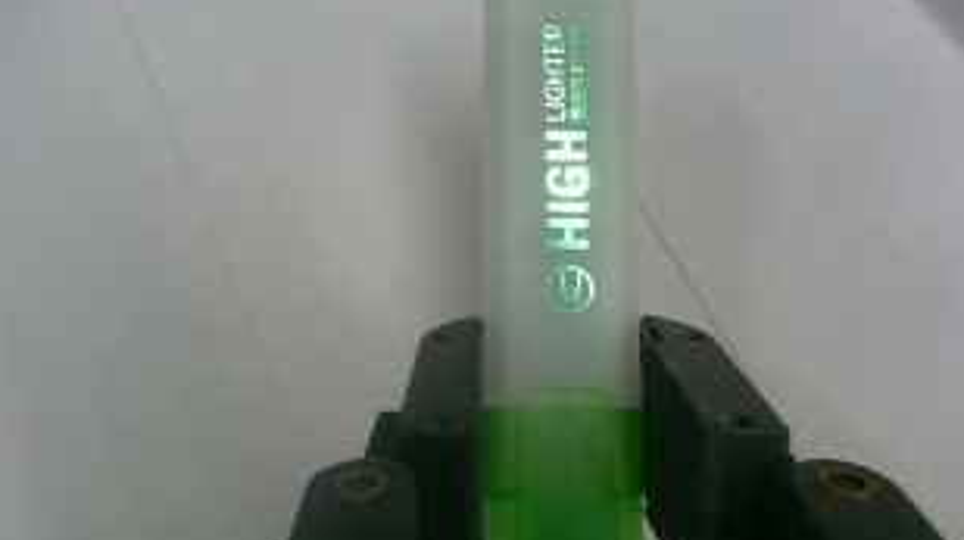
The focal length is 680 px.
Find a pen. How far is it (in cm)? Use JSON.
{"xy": [559, 351], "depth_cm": 8.4}
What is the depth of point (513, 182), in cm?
8.8
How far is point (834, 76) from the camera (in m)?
0.16
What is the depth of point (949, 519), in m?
0.13
